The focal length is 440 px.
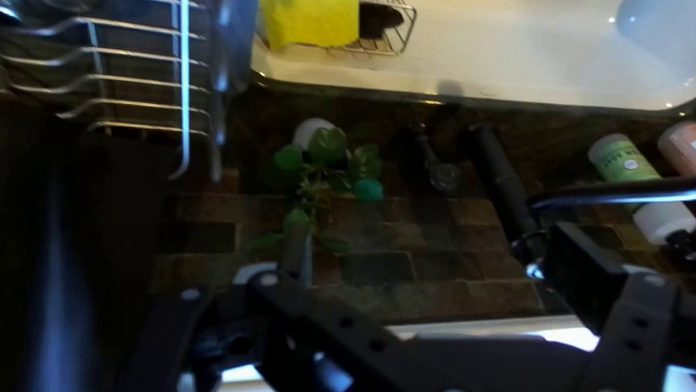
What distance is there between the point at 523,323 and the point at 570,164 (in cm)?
32.4

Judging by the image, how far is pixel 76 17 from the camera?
0.38 meters

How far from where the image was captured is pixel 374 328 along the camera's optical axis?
8.9 centimetres

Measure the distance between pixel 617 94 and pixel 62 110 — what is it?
764 millimetres

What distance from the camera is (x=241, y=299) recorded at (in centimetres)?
11.3

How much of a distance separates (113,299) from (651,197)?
0.51 meters

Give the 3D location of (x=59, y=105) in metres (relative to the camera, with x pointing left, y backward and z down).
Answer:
(0.300, -0.453, -0.094)

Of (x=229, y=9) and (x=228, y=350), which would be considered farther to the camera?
(x=229, y=9)

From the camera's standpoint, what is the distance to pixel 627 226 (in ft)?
2.38

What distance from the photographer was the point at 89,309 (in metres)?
0.38

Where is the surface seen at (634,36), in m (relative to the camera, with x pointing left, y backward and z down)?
(-0.497, -0.759, -0.278)

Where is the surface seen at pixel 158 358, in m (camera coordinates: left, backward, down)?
(0.037, -0.086, 0.032)

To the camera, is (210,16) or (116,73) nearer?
(210,16)

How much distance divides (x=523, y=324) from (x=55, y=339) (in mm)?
497

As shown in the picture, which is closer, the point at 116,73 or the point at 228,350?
the point at 228,350

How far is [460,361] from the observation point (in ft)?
0.29

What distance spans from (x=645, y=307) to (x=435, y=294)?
476 millimetres

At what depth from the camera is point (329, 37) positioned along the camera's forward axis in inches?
21.93

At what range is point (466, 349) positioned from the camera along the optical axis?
0.09m

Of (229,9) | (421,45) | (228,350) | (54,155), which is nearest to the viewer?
(228,350)

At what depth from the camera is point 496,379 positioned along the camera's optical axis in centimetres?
8.4

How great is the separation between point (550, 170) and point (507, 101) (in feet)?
0.61

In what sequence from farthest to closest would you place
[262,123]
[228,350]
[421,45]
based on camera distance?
[421,45], [262,123], [228,350]
